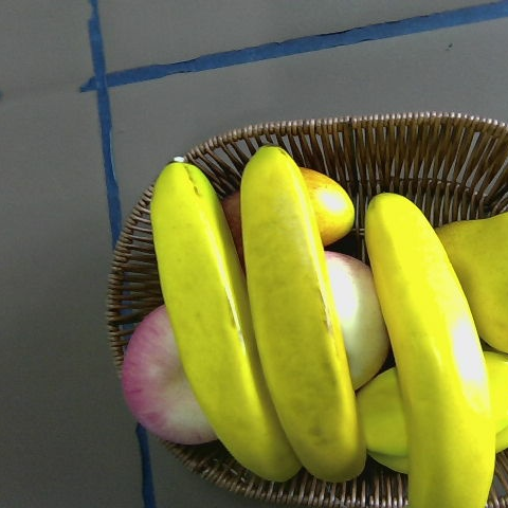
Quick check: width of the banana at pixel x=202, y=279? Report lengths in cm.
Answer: 4
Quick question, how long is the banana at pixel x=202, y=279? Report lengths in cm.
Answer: 17
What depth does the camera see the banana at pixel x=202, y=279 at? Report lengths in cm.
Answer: 24
